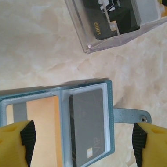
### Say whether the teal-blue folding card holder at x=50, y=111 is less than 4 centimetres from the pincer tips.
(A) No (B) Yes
A

